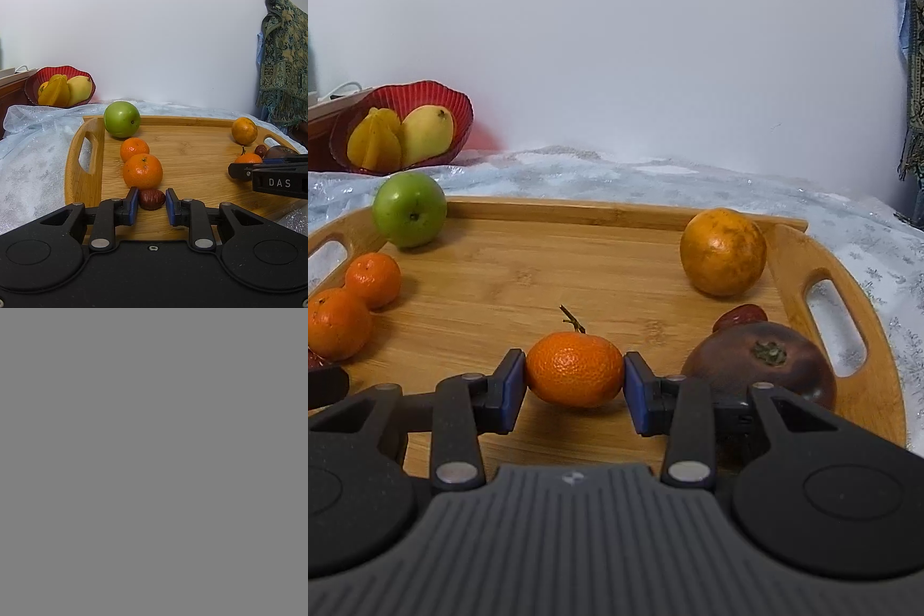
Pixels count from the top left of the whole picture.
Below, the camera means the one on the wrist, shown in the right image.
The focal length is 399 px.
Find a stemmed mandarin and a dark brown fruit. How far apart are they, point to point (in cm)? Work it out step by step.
Stemmed mandarin: at (573, 369), depth ≈ 12.9 cm
Dark brown fruit: at (761, 368), depth ≈ 12.6 cm
Offset across the image ≈ 6.6 cm
Depth offset = 12.9 - 12.6 = 0.3 cm
Total distance = √(offset across the image² + depth offset²) = √(6.6² + 0.3²) = 6.6 cm
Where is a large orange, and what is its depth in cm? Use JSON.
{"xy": [722, 252], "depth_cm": 20.8}
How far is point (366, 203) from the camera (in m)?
0.38
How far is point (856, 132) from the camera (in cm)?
50.8
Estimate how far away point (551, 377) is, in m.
0.13
